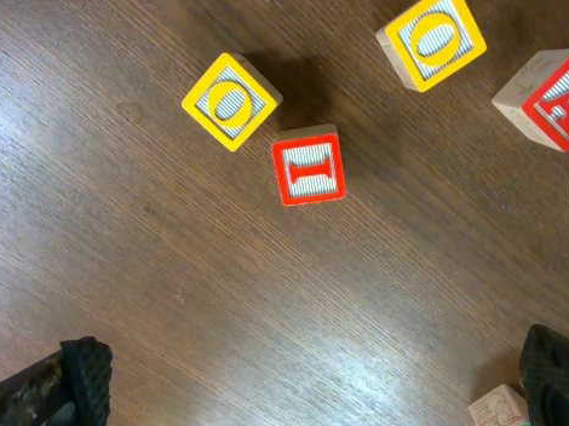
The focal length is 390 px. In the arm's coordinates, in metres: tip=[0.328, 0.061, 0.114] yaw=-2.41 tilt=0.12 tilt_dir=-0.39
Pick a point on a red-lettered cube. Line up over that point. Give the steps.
Red-lettered cube: pixel (306, 147)
Where the gripper would land: (314, 203)
Offset right in the picture: about -0.003 m
Offset up in the picture: about 0.035 m
Picture right, in the arm's axes = (cos(yaw), sin(yaw)) = (cos(-2.41), sin(-2.41)) = (-0.744, -0.668)
Picture up, in the arm's axes = (-sin(yaw), cos(yaw)) = (0.668, -0.744)
Move = offset right * picture right + offset up * picture up = -0.003 * (-0.744, -0.668) + 0.035 * (0.668, -0.744) = (0.026, -0.024) m
Target = tip + move = (0.328, 0.061) + (0.026, -0.024) = (0.354, 0.037) m
Distance to move = sqrt(0.026^2 + (-0.024)^2) = 0.035 m
Already lined up (within 0.02 m)? 0.035 >= 0.02, so no
